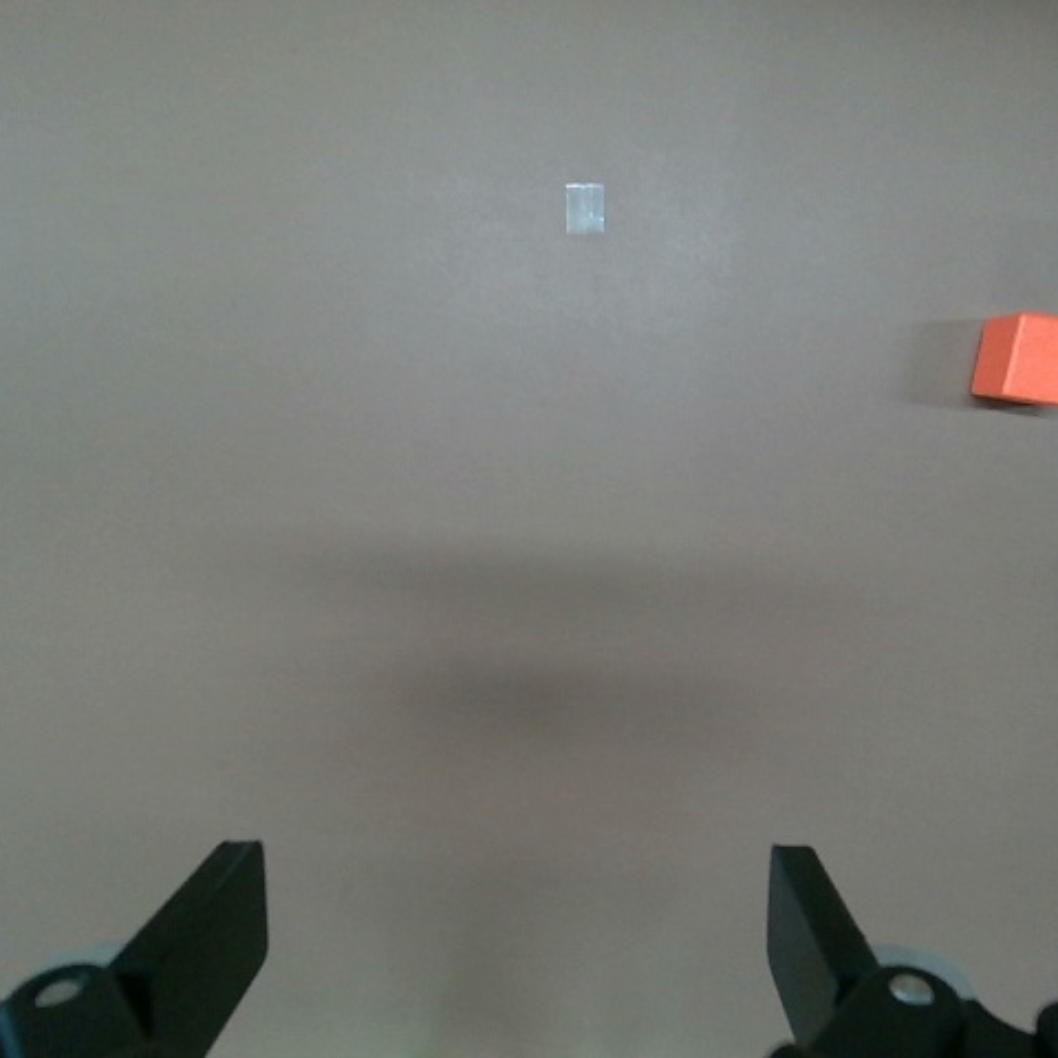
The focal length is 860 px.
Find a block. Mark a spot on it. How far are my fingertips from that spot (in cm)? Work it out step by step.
Where the fingertips would meet: at (521, 861), depth ≈ 16.4 cm
Block: at (1037, 358), depth ≈ 50.1 cm
Ahead = object depth - fingertip depth = 50.1 - 16.4 = 33.7 cm
Right of the fingertips ≈ 28.3 cm
Down from the fingertips ≈ -16.9 cm
Total distance = √(ahead² + right² + down²) = √(33.7² + 28.3² + (-16.9)²) = 47.1 cm
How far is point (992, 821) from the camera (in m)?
0.60
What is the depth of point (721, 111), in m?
0.53
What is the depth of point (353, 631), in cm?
58.8
